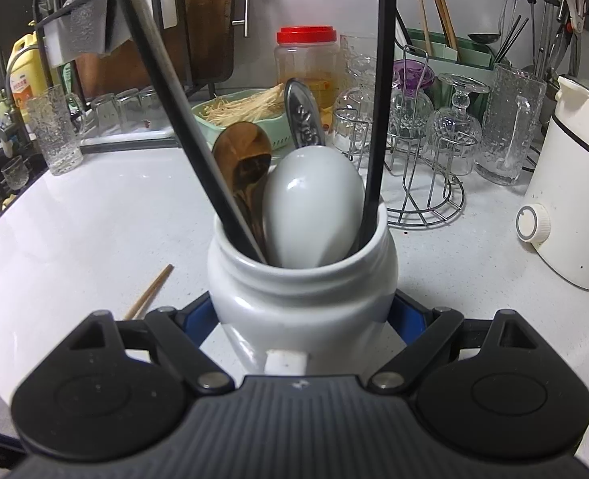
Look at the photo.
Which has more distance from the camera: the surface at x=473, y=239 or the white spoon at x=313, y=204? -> surface at x=473, y=239
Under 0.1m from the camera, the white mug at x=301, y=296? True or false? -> True
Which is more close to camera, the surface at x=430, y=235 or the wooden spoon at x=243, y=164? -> wooden spoon at x=243, y=164
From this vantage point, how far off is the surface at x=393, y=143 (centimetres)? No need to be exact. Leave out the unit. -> 33
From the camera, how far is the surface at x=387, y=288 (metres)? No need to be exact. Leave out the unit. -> 0.10
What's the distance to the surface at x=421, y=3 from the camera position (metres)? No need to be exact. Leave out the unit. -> 0.30
